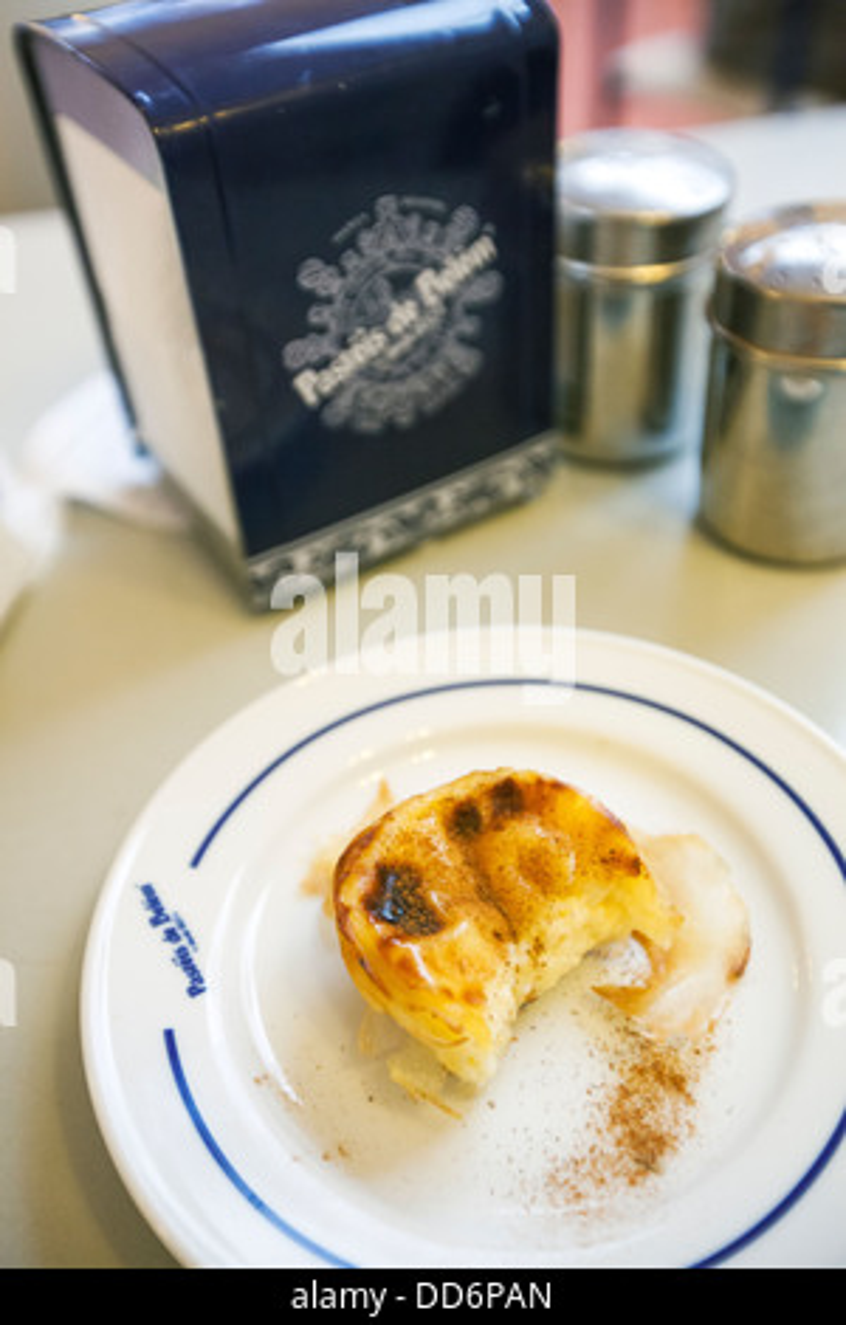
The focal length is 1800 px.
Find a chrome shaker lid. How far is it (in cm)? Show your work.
Location: (638, 198)
Endpoints: (559, 204), (731, 193)
Size in pixels = sqrt((731 - 559)^2 + (204 - 193)^2) = 172 px
True size ≈ 4.9 cm
Distance = focal length * true size / size in pixels = 1800 * 4.9 / 172 = 51.3 cm
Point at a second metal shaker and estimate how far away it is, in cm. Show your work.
Location: (635, 291)
Endpoints: (624, 463), (647, 131)
Size in pixels = sqrt((647 - 624)^2 + (463 - 131)^2) = 333 px
True size ≈ 9.8 cm
Distance = focal length * true size / size in pixels = 1800 * 9.8 / 333 = 53.0 cm
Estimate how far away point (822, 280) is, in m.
0.471
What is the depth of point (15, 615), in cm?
53.3
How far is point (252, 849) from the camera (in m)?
0.447
